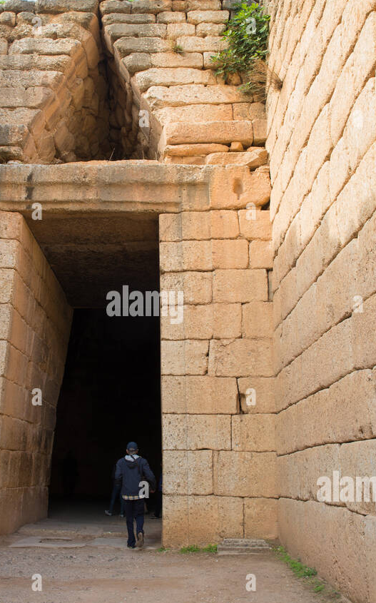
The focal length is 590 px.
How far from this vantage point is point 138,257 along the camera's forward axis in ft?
31.7

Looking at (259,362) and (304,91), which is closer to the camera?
(304,91)

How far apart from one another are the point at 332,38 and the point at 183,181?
3.23 metres

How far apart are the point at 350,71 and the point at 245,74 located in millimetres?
4372

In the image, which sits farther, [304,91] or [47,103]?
[47,103]

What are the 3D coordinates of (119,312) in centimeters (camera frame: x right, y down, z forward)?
(-167, 27, 1430)

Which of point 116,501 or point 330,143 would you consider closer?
point 330,143

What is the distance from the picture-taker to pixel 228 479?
275 inches

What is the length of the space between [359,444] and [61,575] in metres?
3.18

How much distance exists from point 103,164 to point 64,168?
534 millimetres

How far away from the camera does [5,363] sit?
7303mm

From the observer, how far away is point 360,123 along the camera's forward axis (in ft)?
14.1

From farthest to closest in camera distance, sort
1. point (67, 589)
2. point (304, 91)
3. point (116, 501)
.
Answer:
point (116, 501) → point (304, 91) → point (67, 589)

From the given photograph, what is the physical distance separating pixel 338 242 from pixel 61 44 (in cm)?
603

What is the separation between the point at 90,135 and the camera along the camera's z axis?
10275 mm

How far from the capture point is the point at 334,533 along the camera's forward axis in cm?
466

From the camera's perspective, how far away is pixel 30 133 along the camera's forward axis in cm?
844

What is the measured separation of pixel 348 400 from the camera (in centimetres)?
440

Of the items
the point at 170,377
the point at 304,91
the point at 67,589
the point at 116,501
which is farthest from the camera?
the point at 116,501

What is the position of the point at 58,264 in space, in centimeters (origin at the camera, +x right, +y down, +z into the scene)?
(-217, -62, 983)

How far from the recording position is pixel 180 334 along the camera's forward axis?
751 cm

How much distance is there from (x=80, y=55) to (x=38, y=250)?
9.69 feet

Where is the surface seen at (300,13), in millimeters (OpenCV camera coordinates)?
(1148, -2951, 6398)
